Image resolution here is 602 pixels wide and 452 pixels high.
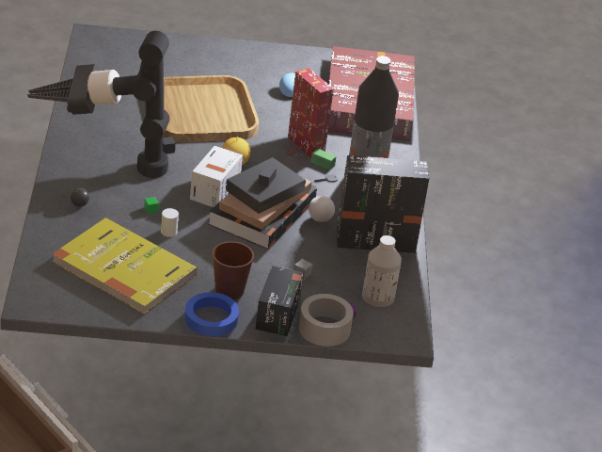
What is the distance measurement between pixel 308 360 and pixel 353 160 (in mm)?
876

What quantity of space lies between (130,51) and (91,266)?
870 mm

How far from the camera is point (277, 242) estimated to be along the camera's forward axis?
3.527 meters

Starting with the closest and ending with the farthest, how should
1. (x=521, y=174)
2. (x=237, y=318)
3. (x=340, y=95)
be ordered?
(x=237, y=318)
(x=340, y=95)
(x=521, y=174)

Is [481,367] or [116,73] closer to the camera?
[116,73]

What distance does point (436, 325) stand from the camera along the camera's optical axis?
434.5 cm

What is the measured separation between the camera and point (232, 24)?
17.893ft

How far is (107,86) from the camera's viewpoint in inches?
139.43

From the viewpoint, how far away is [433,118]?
5131 millimetres

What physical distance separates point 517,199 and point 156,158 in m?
1.517

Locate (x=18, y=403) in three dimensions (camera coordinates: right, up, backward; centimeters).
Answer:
(-54.2, -34.0, -320.1)

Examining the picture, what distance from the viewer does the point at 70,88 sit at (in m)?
3.605

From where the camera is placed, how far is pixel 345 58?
403.6cm

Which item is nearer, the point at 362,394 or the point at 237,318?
the point at 237,318

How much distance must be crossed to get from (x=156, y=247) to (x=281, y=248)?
26.7cm

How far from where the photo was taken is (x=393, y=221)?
137.54 inches

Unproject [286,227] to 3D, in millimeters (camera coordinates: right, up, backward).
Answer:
(-31, -3, -3555)
